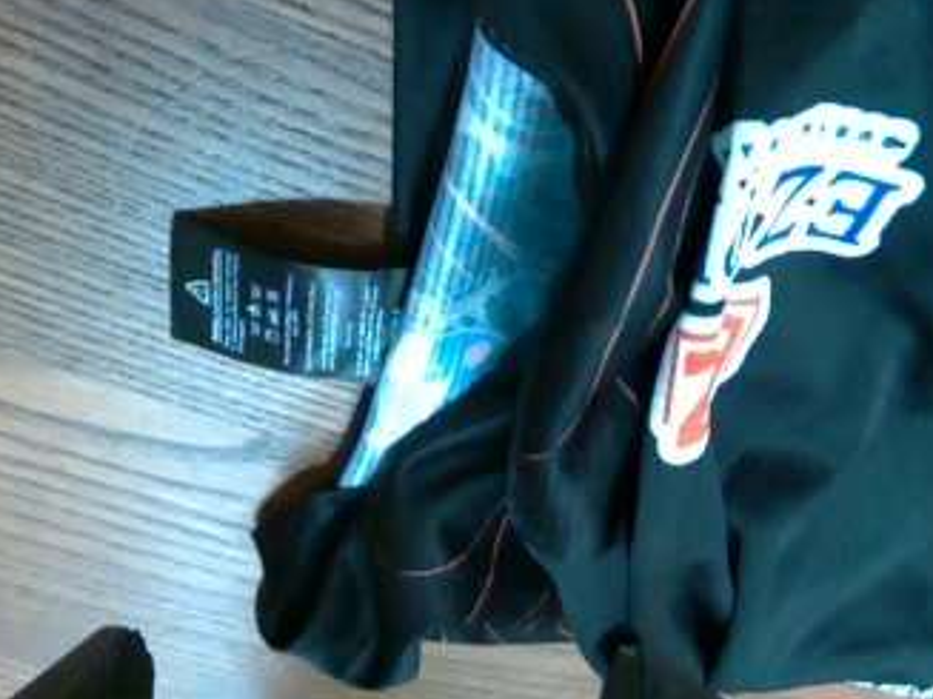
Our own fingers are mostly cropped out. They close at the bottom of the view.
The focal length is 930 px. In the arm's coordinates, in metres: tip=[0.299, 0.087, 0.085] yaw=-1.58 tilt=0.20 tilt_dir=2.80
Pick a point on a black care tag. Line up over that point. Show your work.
Black care tag: pixel (301, 318)
Going straight down, the gripper lands at: (412, 243)
Offset right in the picture ≈ -0.021 m
Offset up in the picture ≈ -0.017 m
Picture right, in the arm's axes = (cos(yaw), sin(yaw)) = (cos(-1.58), sin(-1.58)) = (-0.009, -1.000)
Picture up, in the arm's axes = (-sin(yaw), cos(yaw)) = (1.000, -0.009)
Move = offset right * picture right + offset up * picture up = -0.021 * (-0.009, -1.000) + (-0.017) * (1.000, -0.009) = (-0.017, 0.021) m
Goal = tip + move = (0.299, 0.087) + (-0.017, 0.021) = (0.282, 0.108) m
Distance to move = sqrt((-0.017)^2 + 0.021^2) = 0.027 m
Lined up to begin with (within 0.02 m)? 0.027 >= 0.02, so no
